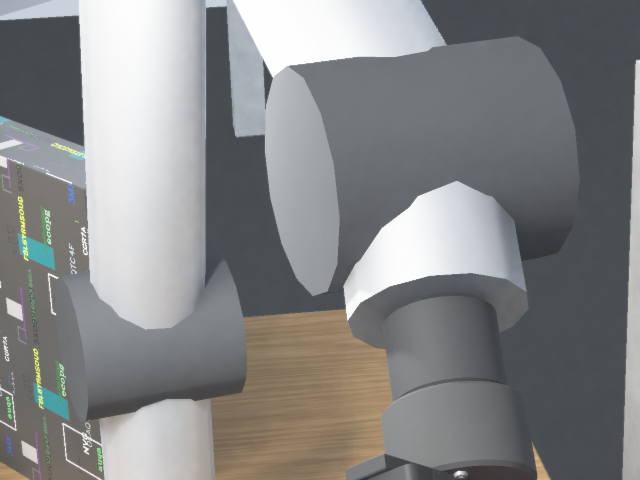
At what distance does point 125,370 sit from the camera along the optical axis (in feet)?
3.607

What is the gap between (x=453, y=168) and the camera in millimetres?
699

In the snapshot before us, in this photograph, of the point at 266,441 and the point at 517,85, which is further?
the point at 266,441

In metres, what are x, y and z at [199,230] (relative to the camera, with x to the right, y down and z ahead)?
(-0.074, -0.006, 1.090)

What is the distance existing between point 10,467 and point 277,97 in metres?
0.723

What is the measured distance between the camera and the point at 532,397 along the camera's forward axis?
3.096 metres

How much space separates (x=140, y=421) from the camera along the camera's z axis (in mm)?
1133

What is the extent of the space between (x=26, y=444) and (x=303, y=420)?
0.231 meters

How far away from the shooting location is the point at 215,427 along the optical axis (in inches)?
56.69

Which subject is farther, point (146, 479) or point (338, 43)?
point (146, 479)

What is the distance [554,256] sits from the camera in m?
3.704

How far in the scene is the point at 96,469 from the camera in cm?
128.5

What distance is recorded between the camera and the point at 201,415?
1.153m

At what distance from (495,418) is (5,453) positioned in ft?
2.602

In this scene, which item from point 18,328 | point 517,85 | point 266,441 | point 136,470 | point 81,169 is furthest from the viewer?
point 266,441

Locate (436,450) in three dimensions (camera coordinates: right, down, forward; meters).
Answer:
(0.043, 0.078, 0.658)

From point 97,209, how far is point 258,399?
450mm

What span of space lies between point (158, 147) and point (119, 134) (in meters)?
0.024

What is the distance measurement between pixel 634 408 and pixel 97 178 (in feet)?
2.654

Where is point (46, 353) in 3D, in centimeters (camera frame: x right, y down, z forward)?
(-20.0, 8.3, 129.4)

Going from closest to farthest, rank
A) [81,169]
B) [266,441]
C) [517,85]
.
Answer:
[517,85]
[81,169]
[266,441]

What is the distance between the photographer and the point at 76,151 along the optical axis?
4.169ft

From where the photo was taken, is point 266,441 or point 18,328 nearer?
point 18,328
